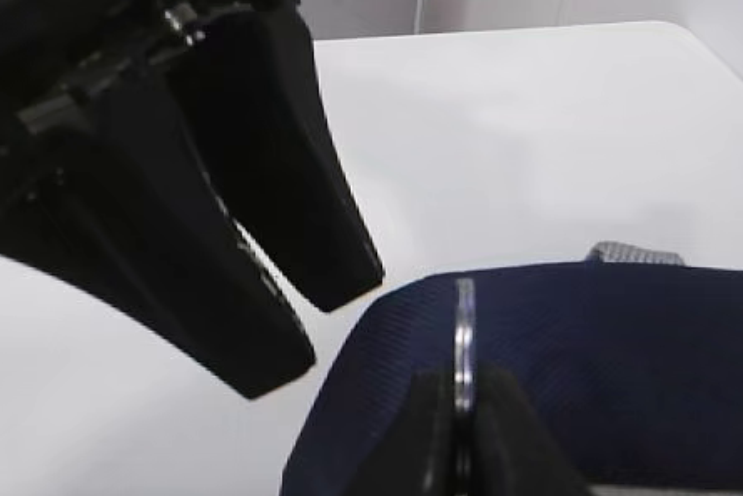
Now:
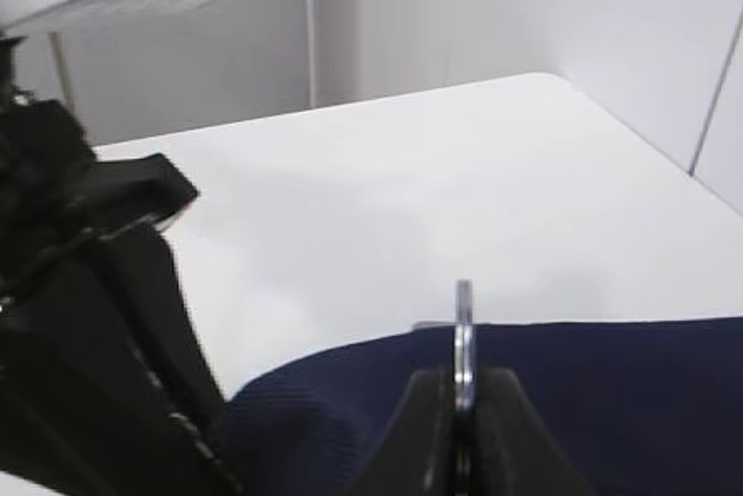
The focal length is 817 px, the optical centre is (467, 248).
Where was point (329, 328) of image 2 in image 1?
[425, 252]
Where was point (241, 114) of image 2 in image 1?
[346, 31]
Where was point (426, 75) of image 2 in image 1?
[540, 13]
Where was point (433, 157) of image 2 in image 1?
[544, 96]
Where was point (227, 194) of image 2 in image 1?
[337, 107]
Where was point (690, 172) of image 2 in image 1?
out of view
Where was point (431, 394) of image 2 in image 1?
on the gripper
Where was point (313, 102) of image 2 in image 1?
[418, 28]
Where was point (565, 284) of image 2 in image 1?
[666, 243]
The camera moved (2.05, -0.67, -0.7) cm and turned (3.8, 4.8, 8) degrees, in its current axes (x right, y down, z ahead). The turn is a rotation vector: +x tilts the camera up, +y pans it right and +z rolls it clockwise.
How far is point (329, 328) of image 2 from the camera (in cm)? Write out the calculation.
In image 1: (425, 252)
Lens distortion: small
With the camera's turn undone = (425, 252) rotated by (-3.8, -4.8, -8) degrees = (361, 317)
Parallax in x = 361 − 329 = 32 px
Pixels from centre = 361 − 467 = -106 px
Depth = (focal length × move right − pixels from centre × move ahead) / parallax = (817 × 2.05 − (-106) × (-0.7)) / 32 = (1674.85 − 74.2) / 32 = 1600.65 / 32 = 50.0 cm
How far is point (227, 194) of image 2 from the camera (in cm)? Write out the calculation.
In image 1: (337, 107)
Lens distortion: small
With the camera's turn undone = (337, 107) rotated by (-3.8, -4.8, -8) degrees = (252, 184)
Parallax in x = 252 − 227 = 25 px
Pixels from centre = 252 − 467 = -215 px
Depth = (focal length × move right − pixels from centre × move ahead) / parallax = (817 × 2.05 − (-215) × (-0.7)) / 25 = (1674.85 − 150.5) / 25 = 1524.35 / 25 = 61.0 cm
